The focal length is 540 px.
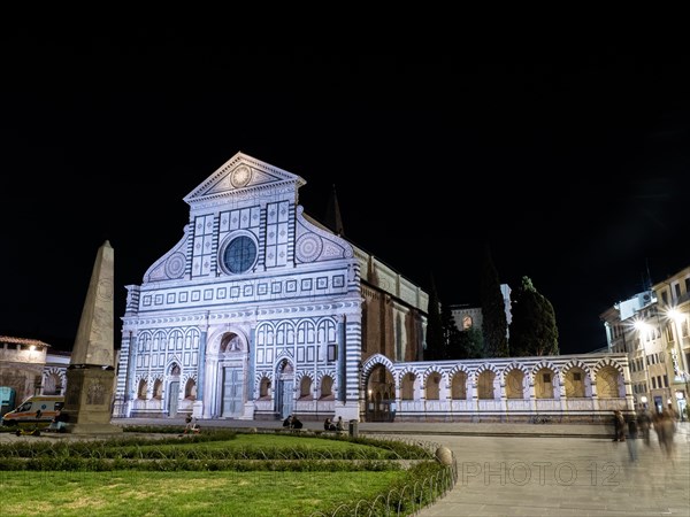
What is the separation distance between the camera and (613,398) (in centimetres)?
3259

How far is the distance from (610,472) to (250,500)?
8115 mm

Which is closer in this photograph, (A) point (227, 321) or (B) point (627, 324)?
(A) point (227, 321)

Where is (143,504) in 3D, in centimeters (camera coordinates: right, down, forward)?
(-319, 390, 859)

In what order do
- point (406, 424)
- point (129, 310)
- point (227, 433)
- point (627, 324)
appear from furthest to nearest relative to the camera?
point (627, 324)
point (129, 310)
point (406, 424)
point (227, 433)

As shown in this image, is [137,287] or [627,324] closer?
[137,287]

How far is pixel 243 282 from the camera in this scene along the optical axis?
1636 inches

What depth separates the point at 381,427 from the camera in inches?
1169

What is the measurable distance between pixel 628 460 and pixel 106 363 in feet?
55.9

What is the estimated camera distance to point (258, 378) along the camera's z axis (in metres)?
39.1

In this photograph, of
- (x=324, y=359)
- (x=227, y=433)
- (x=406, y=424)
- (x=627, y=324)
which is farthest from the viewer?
(x=627, y=324)

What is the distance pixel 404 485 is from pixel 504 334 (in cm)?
3473

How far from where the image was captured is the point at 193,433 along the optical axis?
22.1 meters

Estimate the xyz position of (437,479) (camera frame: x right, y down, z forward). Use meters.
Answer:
(1.68, 4.02, 9.88)

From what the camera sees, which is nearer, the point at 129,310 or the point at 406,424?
the point at 406,424

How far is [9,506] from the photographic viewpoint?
27.6 ft

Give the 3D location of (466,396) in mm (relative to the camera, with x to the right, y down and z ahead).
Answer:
(8249, 9421, 36969)

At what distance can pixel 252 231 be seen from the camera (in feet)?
140

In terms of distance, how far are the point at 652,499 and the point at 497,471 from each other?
4.22 m

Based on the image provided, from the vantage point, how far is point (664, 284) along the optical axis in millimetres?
42344

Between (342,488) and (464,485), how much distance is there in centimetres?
250

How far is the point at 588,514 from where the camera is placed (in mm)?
8031

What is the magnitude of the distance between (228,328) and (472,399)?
1846cm
